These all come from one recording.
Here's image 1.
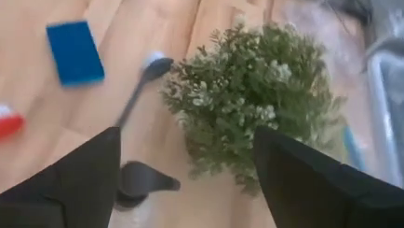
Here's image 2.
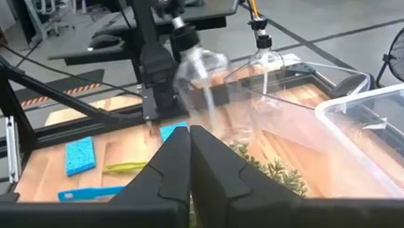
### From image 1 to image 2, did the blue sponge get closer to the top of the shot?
no

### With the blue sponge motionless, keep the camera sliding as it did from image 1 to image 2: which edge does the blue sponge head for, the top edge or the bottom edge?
the bottom edge

